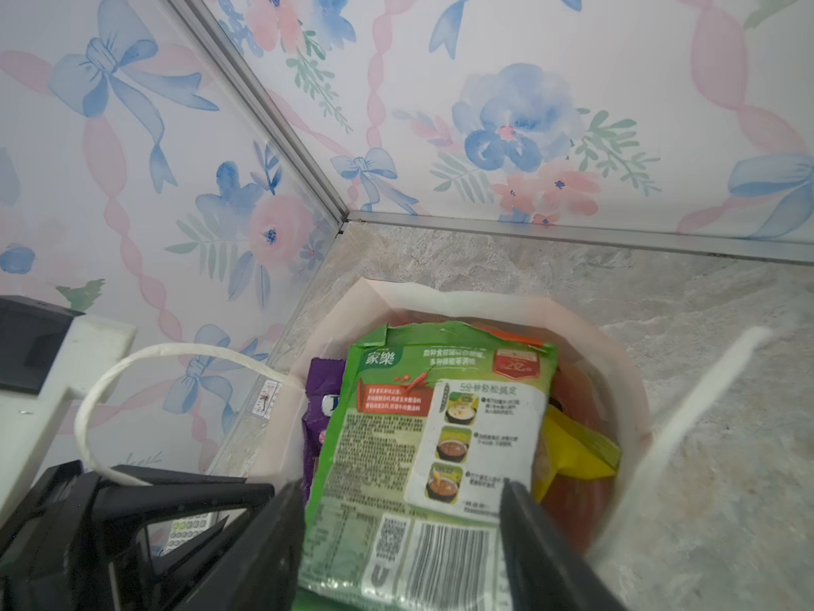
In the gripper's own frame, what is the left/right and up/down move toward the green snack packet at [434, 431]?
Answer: right 1.9 cm; down 5.7 cm
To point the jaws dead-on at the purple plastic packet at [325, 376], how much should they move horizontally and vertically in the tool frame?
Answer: left 4.7 cm; down 4.7 cm
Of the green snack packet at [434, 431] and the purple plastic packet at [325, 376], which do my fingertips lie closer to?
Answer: green snack packet
